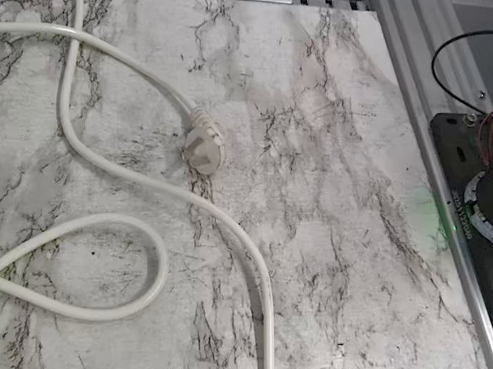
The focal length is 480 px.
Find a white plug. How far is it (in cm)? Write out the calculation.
Pixel: (205, 147)
Endpoints: (204, 109), (204, 175)
Span in pixels = 175 − 109 = 66 px
True span ≈ 5.2 cm
Depth = focal length × true span / span in pixels = 480 × 5.2 / 66 = 37.8 cm
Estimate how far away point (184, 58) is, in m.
0.425
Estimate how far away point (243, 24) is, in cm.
45.8
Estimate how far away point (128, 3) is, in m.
0.441
